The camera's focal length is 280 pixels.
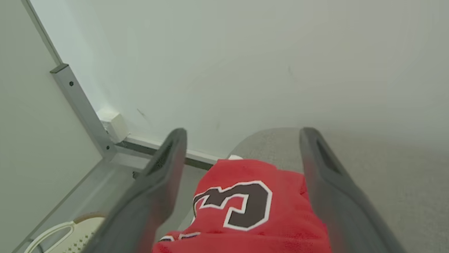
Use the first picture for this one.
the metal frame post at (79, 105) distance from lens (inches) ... 30.3
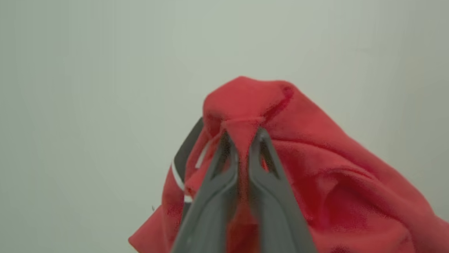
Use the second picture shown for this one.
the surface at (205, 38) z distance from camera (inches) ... 18.5
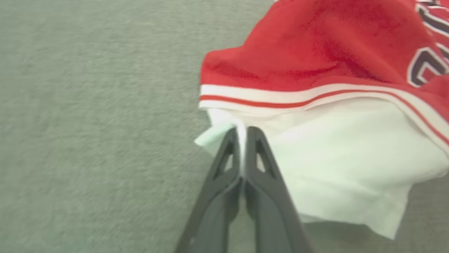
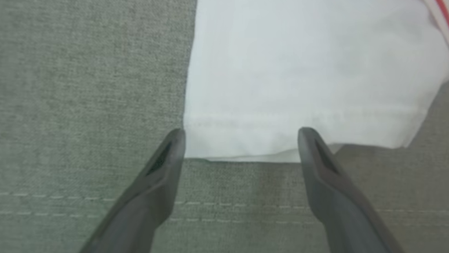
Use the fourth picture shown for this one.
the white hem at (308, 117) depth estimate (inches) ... 4.9
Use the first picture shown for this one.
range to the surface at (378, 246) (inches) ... 2.5
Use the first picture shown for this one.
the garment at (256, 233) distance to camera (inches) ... 7.0
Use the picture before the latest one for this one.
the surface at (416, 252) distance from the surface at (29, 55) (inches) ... 10.3
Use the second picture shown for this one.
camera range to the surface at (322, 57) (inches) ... 21.2
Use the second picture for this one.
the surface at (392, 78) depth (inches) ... 23.3
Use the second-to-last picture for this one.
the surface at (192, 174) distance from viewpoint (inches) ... 6.0
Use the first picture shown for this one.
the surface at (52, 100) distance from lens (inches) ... 27.8
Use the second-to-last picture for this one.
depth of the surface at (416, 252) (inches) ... 5.8
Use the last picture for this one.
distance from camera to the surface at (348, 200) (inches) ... 2.9
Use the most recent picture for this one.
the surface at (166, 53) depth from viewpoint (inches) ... 4.7
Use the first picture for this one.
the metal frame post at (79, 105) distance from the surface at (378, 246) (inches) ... 32.7
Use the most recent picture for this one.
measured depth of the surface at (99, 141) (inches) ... 4.5
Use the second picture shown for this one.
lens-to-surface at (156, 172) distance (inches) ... 18.2
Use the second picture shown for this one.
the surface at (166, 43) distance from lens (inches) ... 17.7
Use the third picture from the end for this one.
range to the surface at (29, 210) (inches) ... 16.1
